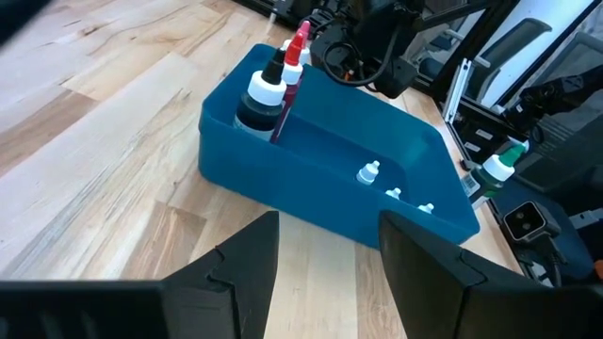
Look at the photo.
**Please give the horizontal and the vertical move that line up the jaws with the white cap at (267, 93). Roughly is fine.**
left 4cm, up 3cm

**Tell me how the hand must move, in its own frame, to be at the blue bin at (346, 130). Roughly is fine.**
right 5cm, down 3cm, forward 31cm

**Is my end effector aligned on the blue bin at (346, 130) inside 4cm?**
no

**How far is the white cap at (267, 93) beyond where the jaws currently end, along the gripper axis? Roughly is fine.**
14cm

